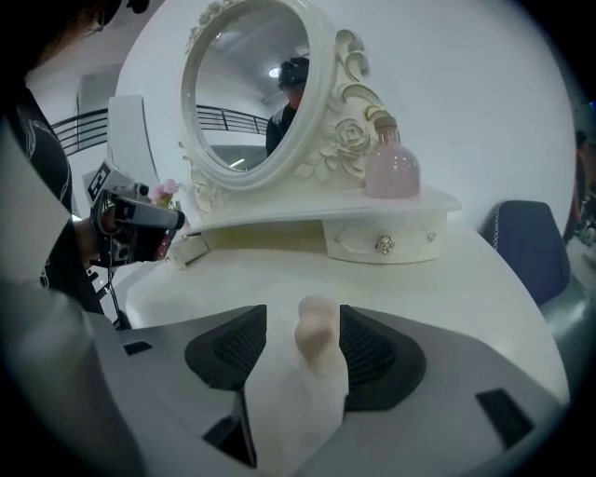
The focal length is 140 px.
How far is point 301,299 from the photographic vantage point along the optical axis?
0.171 meters

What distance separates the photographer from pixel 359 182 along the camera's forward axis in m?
0.251

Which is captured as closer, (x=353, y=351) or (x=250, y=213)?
(x=353, y=351)

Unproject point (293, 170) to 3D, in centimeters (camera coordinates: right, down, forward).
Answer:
(-0.9, -14.8, 29.5)

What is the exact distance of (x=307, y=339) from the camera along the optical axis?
0.315ft

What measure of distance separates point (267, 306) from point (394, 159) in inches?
9.73

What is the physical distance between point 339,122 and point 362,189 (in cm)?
13.2

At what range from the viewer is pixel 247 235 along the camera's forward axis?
1.431ft

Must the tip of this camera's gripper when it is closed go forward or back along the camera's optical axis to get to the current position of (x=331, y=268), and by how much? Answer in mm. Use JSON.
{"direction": "forward", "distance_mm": 105}

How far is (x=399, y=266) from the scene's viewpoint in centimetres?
17.1

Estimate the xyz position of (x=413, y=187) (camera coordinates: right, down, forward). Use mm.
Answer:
(144, -61, 139)

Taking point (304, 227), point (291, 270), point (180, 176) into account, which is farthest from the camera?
point (180, 176)

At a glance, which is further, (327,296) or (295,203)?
(295,203)

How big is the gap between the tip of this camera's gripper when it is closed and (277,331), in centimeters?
6.0

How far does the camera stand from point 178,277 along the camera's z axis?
0.312m

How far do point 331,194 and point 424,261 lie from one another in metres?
0.204

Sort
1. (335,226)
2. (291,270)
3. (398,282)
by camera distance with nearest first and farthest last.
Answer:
(398,282) < (335,226) < (291,270)

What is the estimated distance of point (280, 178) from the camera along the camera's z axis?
31.4 centimetres

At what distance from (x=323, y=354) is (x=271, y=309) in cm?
8.9

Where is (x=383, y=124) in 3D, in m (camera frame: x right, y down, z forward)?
(0.110, -0.146, 0.136)

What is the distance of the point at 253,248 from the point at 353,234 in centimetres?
25.9

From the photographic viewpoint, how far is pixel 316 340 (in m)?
0.097

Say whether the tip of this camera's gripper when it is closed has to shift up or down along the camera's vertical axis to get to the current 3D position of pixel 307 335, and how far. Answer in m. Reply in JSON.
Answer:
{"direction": "down", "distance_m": 0.024}

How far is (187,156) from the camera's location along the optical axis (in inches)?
15.69

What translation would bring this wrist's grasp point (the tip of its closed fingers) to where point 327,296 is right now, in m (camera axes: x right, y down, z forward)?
(0.044, 0.021, 0.059)

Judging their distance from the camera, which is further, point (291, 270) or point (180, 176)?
point (180, 176)

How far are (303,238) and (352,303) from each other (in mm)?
206
